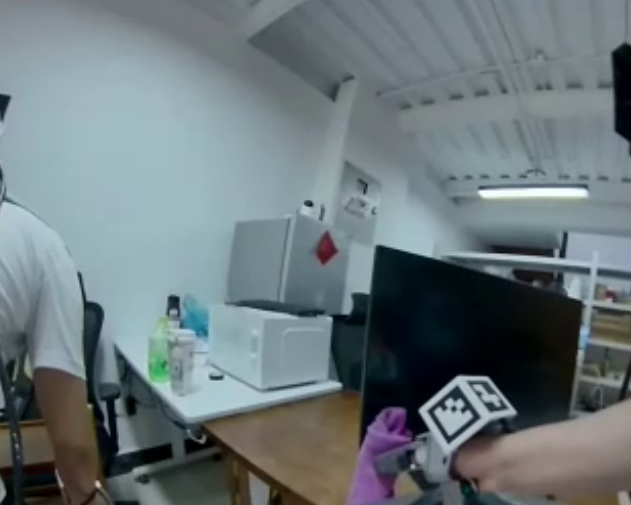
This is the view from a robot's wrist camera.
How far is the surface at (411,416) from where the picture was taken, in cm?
The depth is 41.3 cm.

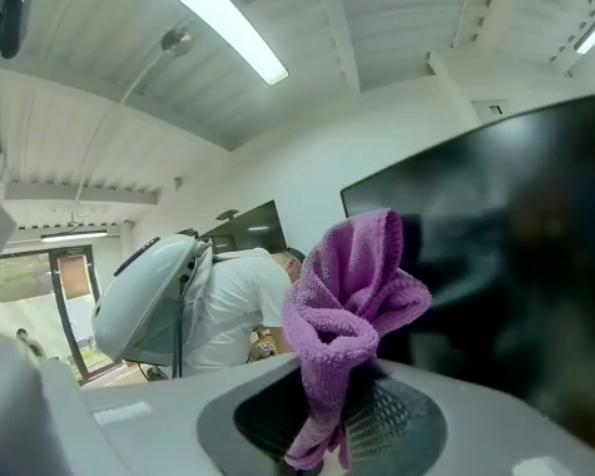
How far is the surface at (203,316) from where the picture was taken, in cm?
The depth is 49.4 cm.

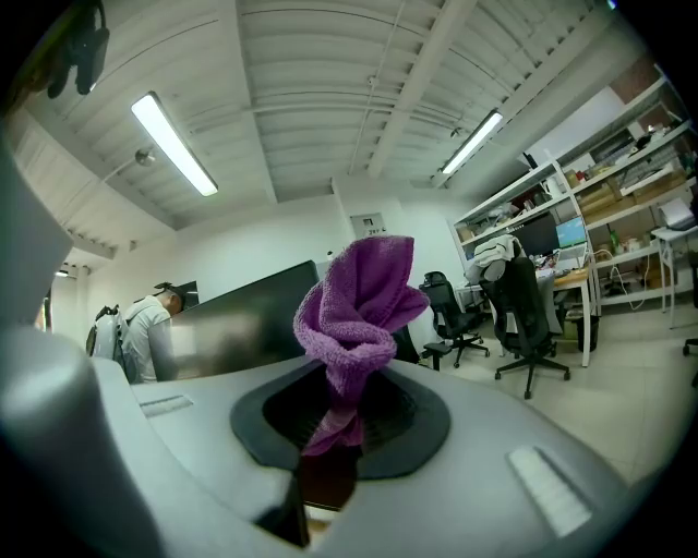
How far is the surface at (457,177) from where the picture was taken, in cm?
The depth is 249.1 cm.

